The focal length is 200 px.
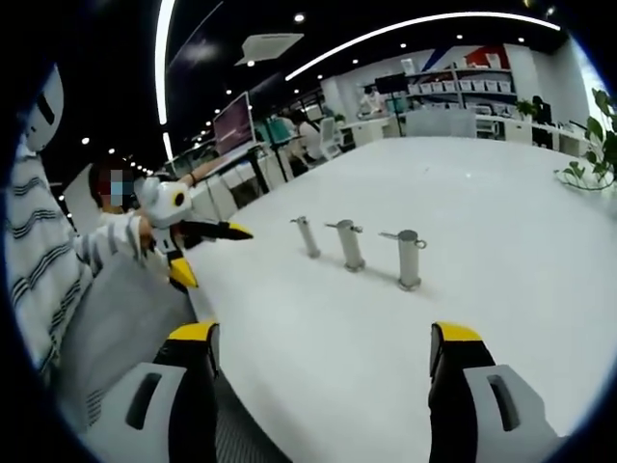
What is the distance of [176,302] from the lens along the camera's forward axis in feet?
0.922

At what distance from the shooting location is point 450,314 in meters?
0.153

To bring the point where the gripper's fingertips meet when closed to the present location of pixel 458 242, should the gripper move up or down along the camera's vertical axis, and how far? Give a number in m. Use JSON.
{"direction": "up", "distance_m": 0.053}

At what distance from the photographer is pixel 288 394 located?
13.6 centimetres

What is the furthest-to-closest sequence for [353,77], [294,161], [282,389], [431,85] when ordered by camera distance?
[353,77]
[431,85]
[294,161]
[282,389]

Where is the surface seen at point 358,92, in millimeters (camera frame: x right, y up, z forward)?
(1089, 3967, 4565)

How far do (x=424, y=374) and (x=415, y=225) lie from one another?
22.2cm

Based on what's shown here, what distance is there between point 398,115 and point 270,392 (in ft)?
13.542

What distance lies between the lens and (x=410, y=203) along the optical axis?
1.154ft

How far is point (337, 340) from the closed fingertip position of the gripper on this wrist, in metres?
0.062

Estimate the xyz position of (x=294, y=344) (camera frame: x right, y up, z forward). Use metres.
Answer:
(-0.024, -0.108, 0.182)

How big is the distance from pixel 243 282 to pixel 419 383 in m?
0.272

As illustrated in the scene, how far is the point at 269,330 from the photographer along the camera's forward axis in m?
0.206

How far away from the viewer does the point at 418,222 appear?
0.293 m

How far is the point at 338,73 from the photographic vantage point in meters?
4.584

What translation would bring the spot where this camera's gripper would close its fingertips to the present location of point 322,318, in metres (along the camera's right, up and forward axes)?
(0.000, -0.025, 0.077)

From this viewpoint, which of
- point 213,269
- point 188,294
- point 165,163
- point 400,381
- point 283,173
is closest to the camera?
point 400,381

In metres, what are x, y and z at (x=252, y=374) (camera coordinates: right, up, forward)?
(-0.065, -0.136, 0.160)

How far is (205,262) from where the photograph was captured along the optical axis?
0.396 metres

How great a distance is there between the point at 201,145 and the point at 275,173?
3909 millimetres

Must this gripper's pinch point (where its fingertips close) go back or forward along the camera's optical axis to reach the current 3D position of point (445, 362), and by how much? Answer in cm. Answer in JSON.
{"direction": "back", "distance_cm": 3.6}

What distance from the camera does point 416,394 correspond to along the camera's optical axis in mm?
106

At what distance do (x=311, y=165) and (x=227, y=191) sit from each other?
1.054 m

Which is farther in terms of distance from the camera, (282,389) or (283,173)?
(283,173)

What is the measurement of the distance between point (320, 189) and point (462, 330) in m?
0.502

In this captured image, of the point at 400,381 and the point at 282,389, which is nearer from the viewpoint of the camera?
the point at 400,381

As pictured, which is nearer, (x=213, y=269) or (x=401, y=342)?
(x=401, y=342)
